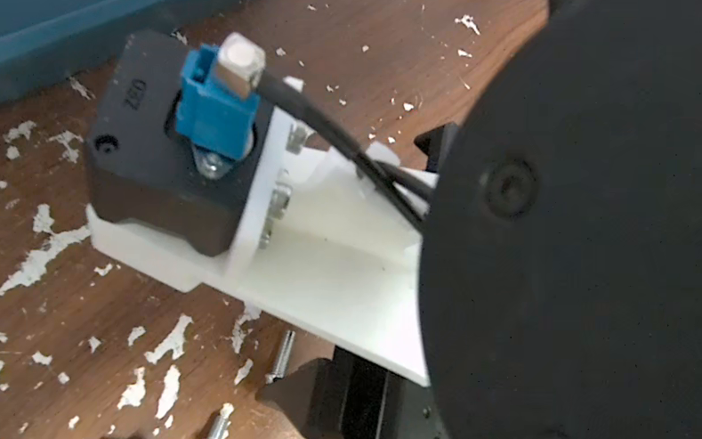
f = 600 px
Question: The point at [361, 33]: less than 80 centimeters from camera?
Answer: Yes.

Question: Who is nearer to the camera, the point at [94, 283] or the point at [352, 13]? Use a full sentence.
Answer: Comparing the point at [94, 283] with the point at [352, 13], the nearer to the camera is the point at [94, 283].

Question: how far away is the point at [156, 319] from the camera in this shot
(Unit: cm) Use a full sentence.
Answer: From the viewpoint of this photo, the point at [156, 319] is 22.7 centimeters away.

